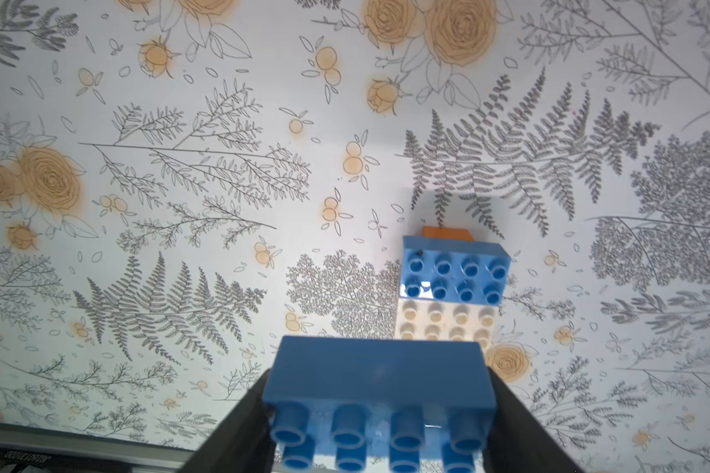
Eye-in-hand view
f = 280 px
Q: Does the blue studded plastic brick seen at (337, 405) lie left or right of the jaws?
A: To grasp the blue studded plastic brick seen at (337, 405), the jaws have to slide left.
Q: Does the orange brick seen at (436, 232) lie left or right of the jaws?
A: To grasp the orange brick seen at (436, 232), the jaws have to slide right.
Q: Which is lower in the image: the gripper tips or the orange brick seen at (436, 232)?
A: The gripper tips are lower in the image.
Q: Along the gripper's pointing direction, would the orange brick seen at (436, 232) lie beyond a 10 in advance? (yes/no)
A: No
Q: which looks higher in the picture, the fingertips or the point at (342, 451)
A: The fingertips are higher in the picture.
